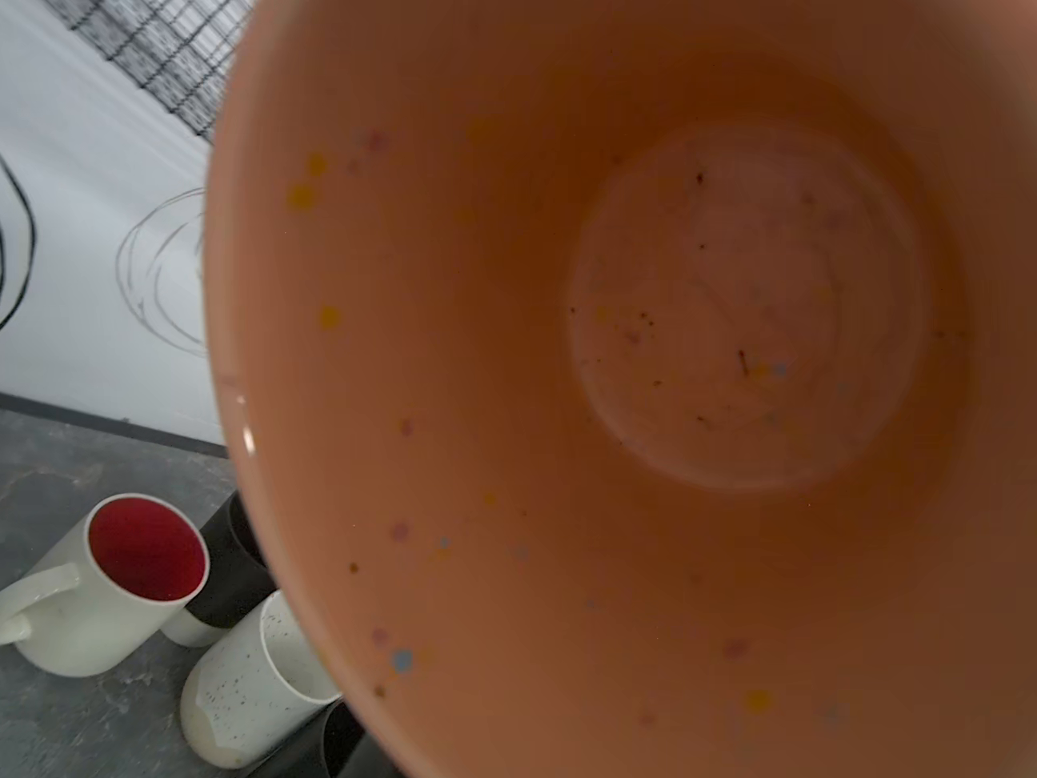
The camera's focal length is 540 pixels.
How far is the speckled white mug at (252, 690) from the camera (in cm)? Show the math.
Actual size ≈ 8.3 cm
Edges: (215, 642), (287, 736)
Size in pixels = √((287 - 215)² + (736 - 642)²) = 118 px
Depth = focal length · actual size / size in pixels = 540 · 8.3 / 118 = 38.0 cm
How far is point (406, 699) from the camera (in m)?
0.07
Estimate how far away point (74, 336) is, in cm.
47.2
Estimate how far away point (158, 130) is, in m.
0.41
